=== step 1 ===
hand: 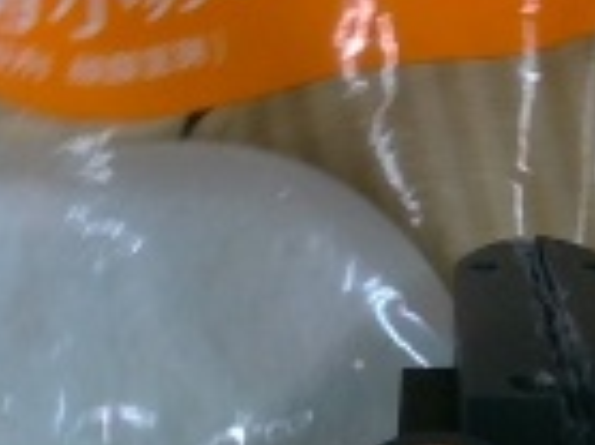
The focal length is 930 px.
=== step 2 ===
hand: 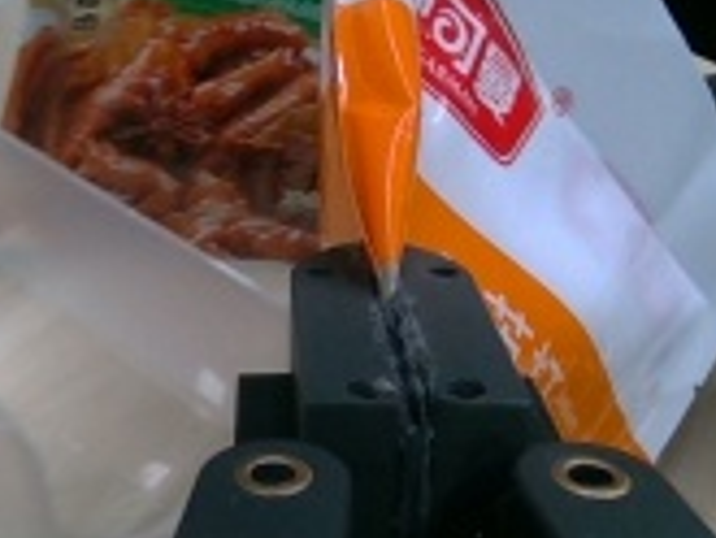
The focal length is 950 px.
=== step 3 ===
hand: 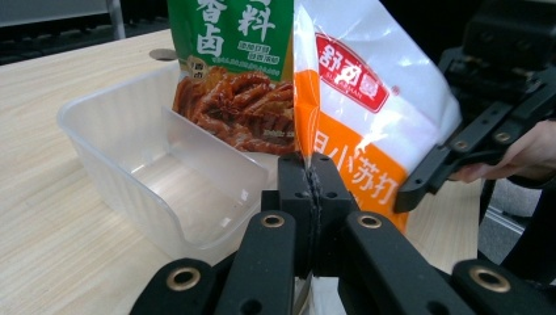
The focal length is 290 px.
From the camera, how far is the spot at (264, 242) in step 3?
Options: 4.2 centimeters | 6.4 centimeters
6.4 centimeters
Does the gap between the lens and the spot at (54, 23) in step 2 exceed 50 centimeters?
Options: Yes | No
No
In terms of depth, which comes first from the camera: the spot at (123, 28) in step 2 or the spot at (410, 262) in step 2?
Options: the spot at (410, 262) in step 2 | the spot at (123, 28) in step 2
the spot at (410, 262) in step 2
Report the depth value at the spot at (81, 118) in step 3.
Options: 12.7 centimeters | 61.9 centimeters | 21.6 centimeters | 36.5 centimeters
21.6 centimeters
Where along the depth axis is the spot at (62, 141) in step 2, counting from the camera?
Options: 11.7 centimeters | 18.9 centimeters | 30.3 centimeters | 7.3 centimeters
30.3 centimeters
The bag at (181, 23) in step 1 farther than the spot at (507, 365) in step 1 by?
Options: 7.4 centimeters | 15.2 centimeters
7.4 centimeters
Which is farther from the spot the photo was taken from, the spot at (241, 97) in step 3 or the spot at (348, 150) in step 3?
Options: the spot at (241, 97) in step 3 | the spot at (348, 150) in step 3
the spot at (241, 97) in step 3
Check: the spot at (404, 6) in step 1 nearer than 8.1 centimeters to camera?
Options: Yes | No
No
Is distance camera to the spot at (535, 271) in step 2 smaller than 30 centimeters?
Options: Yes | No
Yes
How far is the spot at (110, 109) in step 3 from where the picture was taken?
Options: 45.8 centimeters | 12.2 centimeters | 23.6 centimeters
23.6 centimeters
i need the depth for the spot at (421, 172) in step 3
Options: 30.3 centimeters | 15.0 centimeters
15.0 centimeters
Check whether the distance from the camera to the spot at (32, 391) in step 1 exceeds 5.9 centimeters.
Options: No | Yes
Yes
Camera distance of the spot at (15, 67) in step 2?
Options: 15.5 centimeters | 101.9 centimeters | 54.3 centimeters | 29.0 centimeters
29.0 centimeters
